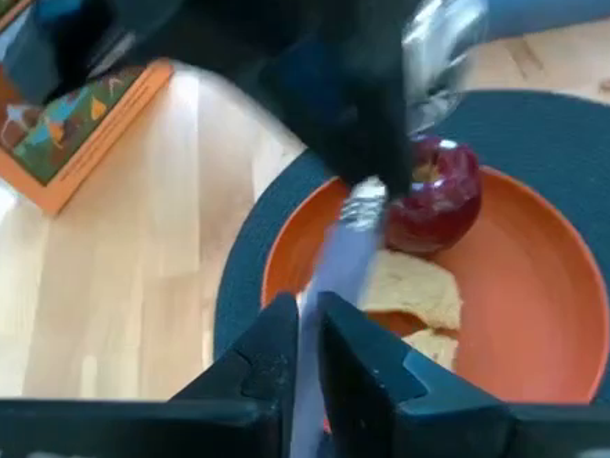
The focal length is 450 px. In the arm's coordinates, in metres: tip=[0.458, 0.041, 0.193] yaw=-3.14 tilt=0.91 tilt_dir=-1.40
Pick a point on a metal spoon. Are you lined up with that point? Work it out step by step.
Metal spoon: pixel (338, 270)
Spot straight below the gripper: (347, 425)
Gap right in the image ≈ 0.009 m (measured in the arm's xy plane; from this camera angle, the point appears left of the landing spot)
Gap up in the image ≈ 0.011 m
Image right, in the arm's axes = (cos(yaw), sin(yaw)) = (cos(-3.14), sin(-3.14)) = (-1.000, -0.002)
Image up, in the arm's axes = (-sin(yaw), cos(yaw)) = (0.002, -1.000)
Move = gap right * image right + gap up * image up = 0.009 * (-1.000, -0.002) + 0.011 * (0.002, -1.000) = (-0.009, -0.011) m
Goal = tip + move = (0.458, 0.041) + (-0.009, -0.011) = (0.449, 0.030) m
Distance to move = sqrt((-0.009)^2 + (-0.011)^2) = 0.014 m
Lined up (within 0.02 m)? 0.014 < 0.02, so yes
